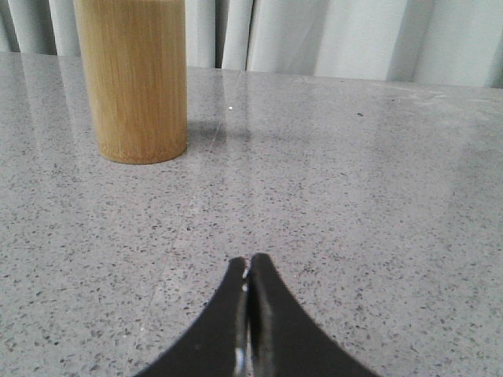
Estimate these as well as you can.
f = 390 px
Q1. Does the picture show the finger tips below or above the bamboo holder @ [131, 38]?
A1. Below.

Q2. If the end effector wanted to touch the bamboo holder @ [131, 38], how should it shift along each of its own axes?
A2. Left 3.5 inches, up 2.6 inches, forward 7.8 inches.

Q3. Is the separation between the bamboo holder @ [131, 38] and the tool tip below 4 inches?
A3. Nope.

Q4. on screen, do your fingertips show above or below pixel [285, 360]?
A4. Above.

